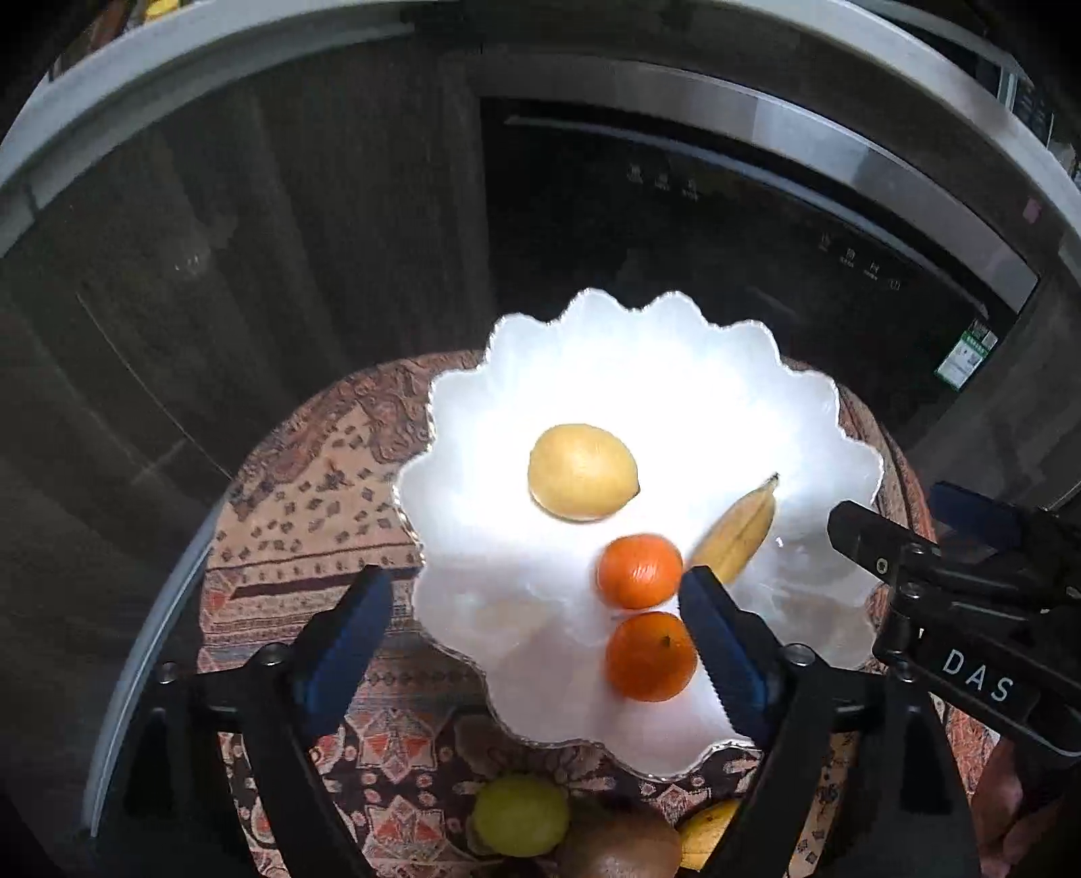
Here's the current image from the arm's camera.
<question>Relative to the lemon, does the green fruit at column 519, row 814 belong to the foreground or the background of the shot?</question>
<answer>the foreground</answer>
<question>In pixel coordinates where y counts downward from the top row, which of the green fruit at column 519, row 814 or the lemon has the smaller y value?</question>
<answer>the lemon</answer>
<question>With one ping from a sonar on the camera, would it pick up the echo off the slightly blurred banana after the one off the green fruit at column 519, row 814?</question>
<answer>yes</answer>
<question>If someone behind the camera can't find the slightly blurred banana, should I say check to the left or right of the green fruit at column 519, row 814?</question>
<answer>right</answer>
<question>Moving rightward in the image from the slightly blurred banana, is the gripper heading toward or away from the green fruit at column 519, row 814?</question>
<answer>away from</answer>
